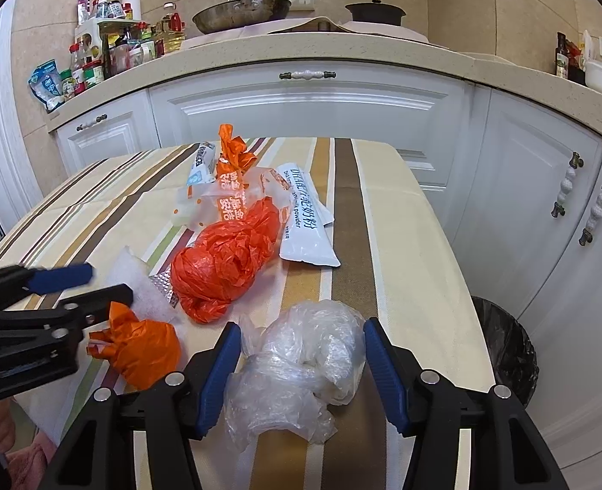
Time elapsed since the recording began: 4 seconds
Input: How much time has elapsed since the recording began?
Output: The time elapsed since the recording began is 4 seconds.
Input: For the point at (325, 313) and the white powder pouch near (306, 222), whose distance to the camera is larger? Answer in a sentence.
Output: Comparing how far the point at (325, 313) and the white powder pouch near (306, 222) are from the camera, the farther is the white powder pouch near (306, 222).
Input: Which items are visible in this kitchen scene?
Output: The scene includes crumpled plastic bags, white packets, a striped tablecloth, white cabinets, a countertop with bottles and pans, a bin with a black liner, and black and blue gripper jaws.
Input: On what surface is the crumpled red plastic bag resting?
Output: The crumpled red plastic bag is resting on a table covered with a striped cloth.
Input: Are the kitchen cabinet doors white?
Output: Yes, they are white.
